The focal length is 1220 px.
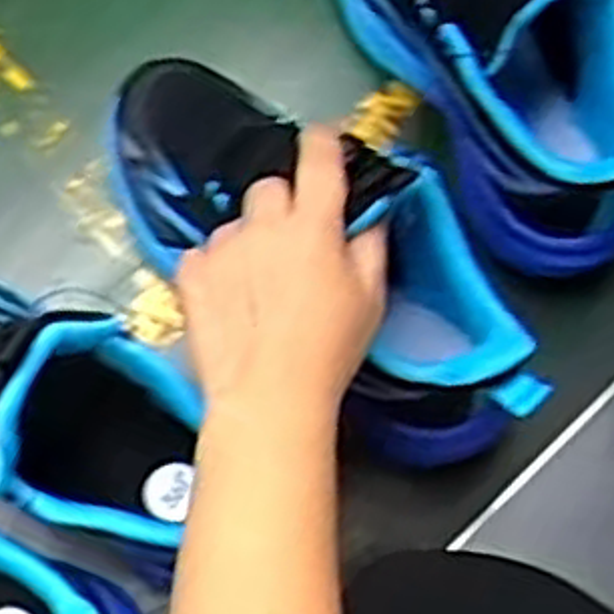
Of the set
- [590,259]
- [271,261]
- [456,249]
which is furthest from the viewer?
[590,259]

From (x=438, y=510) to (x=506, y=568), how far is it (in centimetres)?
5.1

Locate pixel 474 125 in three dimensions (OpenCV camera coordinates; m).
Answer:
(0.077, -0.084, 0.575)

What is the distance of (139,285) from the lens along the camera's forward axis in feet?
2.049

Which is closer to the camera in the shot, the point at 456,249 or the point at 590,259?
the point at 456,249

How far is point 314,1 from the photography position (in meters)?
0.666

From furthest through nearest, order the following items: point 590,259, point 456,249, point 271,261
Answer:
point 590,259
point 456,249
point 271,261

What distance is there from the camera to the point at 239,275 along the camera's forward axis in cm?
46.8

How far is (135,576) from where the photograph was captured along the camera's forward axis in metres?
0.575

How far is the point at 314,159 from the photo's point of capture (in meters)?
0.496

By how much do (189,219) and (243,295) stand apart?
0.417ft

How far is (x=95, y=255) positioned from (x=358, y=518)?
18.8 centimetres

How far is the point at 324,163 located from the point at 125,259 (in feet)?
0.559

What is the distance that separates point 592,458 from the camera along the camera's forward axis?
60.0cm

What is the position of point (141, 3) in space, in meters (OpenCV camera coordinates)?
(-0.092, -0.169, 0.676)

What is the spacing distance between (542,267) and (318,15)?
0.185 m

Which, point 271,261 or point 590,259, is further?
point 590,259

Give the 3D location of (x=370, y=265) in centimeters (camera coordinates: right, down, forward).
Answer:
(2.5, -1.6, 48.8)

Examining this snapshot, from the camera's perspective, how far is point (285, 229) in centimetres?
48.0

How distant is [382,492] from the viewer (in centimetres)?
60.0

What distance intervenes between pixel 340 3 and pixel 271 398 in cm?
28.9

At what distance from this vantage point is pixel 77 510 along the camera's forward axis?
1.604 ft

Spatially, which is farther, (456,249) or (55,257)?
(55,257)
